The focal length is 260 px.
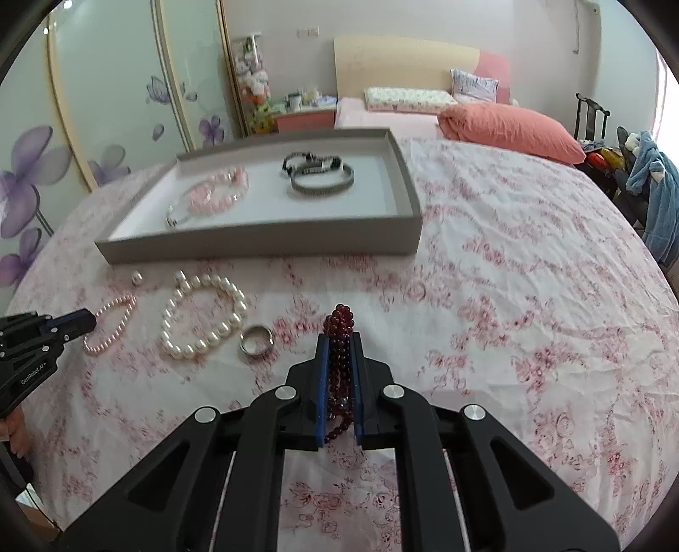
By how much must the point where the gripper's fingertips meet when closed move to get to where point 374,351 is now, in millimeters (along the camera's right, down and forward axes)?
(19, 6, 12)

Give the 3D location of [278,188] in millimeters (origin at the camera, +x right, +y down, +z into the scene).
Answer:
(-66, -94, 267)

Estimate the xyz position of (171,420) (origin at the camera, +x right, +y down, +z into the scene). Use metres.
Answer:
(-0.099, 0.086, 0.114)

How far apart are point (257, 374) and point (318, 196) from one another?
17.7 centimetres

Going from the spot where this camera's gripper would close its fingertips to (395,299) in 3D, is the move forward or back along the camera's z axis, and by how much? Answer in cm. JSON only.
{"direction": "forward", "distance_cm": 3.4}

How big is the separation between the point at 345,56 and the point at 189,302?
217.4 cm

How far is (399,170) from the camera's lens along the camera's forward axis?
0.242 m

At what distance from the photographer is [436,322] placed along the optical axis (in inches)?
5.91

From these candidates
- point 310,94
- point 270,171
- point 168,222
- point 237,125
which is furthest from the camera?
point 237,125

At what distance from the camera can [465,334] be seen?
0.466 ft

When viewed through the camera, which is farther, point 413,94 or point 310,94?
point 310,94

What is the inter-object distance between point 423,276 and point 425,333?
0.148 ft

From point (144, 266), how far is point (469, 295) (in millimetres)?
283

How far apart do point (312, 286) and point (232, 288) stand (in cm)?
5.6

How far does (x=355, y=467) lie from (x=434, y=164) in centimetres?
32.2

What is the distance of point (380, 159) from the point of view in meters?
0.299

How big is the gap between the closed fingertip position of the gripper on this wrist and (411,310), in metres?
0.054

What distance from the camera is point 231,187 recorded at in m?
0.279

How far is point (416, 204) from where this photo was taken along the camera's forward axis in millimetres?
178

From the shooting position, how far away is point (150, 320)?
0.535ft

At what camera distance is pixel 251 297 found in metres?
0.173

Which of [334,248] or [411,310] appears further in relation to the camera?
[334,248]

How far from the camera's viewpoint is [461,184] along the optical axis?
25.5cm

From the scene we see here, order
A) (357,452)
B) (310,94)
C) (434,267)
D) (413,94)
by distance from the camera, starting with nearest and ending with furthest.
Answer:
(357,452), (434,267), (413,94), (310,94)

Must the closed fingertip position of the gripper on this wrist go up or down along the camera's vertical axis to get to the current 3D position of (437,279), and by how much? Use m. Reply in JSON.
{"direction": "up", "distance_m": 0.034}

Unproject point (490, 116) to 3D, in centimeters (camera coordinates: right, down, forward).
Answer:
(66.2, -69.2, 84.6)

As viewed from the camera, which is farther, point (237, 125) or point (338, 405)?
point (237, 125)
